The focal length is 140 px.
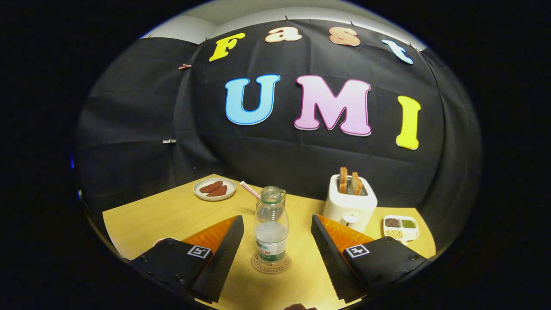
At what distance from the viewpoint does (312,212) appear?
0.46 meters

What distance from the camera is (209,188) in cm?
58.9

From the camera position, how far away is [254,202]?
53.4 cm

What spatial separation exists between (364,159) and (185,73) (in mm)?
1468

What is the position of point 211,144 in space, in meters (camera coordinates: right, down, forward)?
(-0.421, -0.116, 0.807)

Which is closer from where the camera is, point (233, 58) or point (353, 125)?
point (353, 125)

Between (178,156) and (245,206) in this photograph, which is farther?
(178,156)

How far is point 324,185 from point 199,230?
551 millimetres

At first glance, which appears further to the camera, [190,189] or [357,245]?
[190,189]

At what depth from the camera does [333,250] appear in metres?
0.07

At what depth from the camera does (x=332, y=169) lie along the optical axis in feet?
1.96

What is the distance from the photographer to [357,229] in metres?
0.26

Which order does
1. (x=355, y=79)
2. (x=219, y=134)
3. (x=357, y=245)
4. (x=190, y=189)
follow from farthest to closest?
1. (x=219, y=134)
2. (x=190, y=189)
3. (x=355, y=79)
4. (x=357, y=245)

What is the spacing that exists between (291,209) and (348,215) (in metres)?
0.27

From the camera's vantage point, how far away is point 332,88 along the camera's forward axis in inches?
20.63

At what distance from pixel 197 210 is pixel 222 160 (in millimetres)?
446

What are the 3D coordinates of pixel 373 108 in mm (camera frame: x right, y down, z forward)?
(416, -266, 483)

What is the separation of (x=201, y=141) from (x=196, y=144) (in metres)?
0.05

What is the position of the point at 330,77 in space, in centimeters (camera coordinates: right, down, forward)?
(23.8, -44.3, 51.4)

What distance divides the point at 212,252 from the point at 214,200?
0.51 m

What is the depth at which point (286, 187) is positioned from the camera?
69.2cm

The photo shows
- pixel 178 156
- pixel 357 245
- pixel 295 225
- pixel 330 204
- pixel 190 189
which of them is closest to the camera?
pixel 357 245

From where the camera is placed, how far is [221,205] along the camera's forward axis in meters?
0.49
